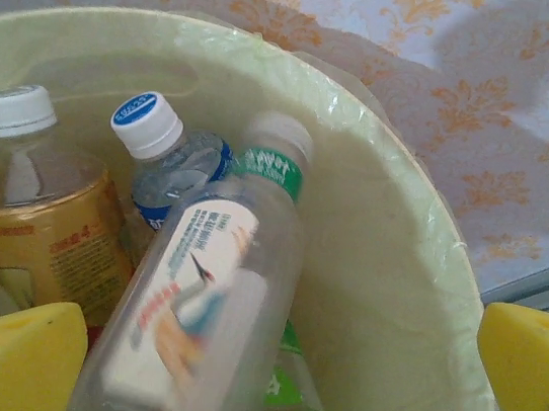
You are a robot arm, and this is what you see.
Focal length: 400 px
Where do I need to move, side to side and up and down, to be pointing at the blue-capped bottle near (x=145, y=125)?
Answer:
Left by 63 mm, up by 13 mm
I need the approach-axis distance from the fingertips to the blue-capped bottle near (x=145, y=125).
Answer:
Approx. 104 mm
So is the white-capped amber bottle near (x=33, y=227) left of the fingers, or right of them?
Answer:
Left
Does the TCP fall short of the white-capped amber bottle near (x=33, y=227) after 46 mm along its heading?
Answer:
Yep
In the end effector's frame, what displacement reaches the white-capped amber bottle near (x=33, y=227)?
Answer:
Left by 114 mm, down by 28 mm, forward by 82 mm
